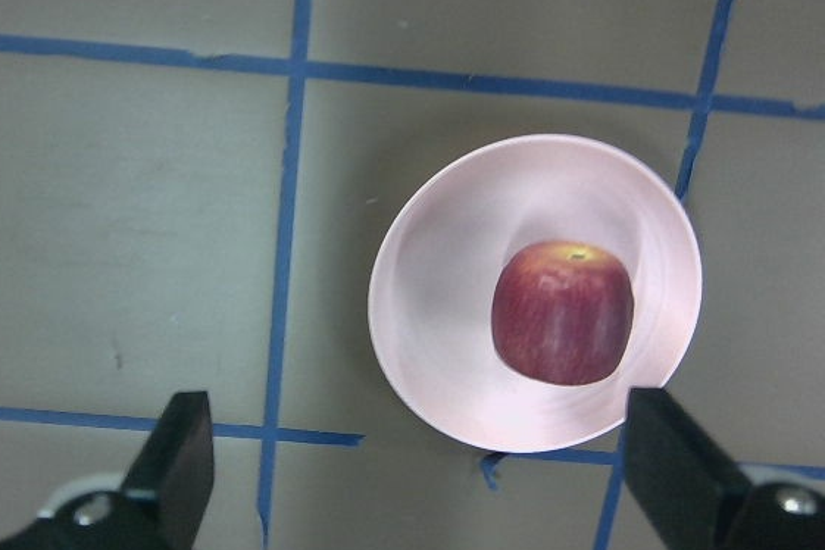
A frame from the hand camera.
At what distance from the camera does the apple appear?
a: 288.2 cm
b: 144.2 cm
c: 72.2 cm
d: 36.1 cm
d
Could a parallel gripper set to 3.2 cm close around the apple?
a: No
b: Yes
a
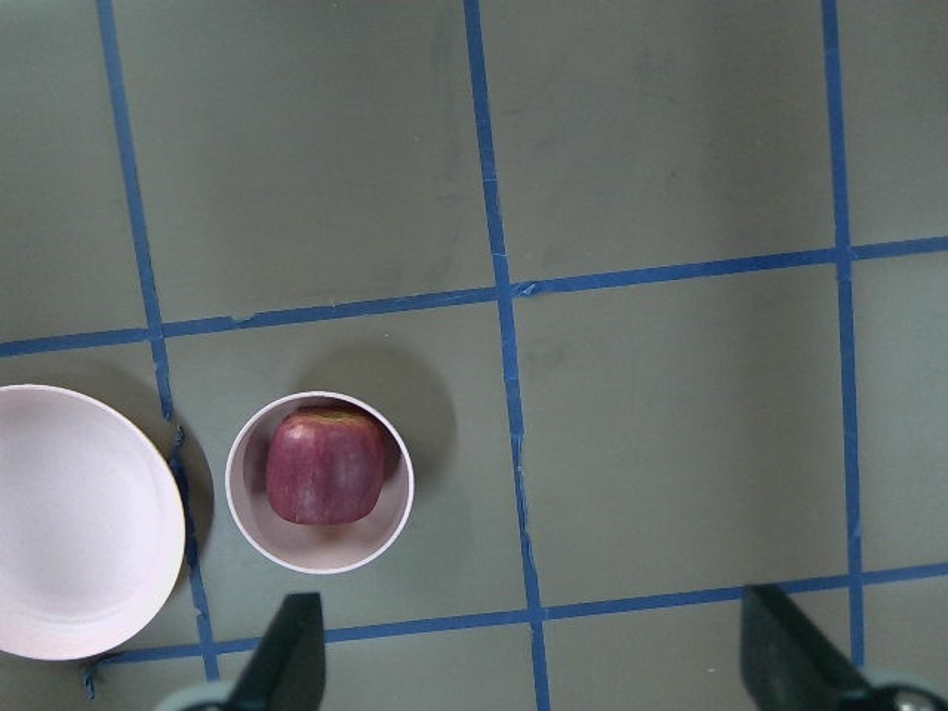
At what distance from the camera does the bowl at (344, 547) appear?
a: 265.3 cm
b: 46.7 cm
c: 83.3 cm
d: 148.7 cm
b
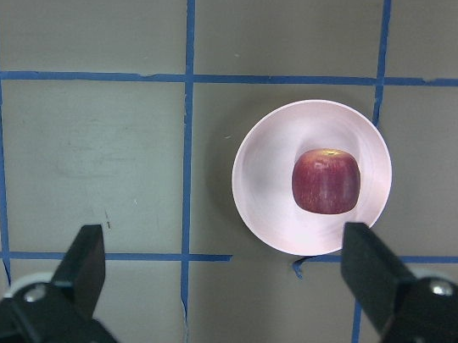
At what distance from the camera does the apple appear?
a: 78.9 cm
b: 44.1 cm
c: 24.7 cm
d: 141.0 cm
b
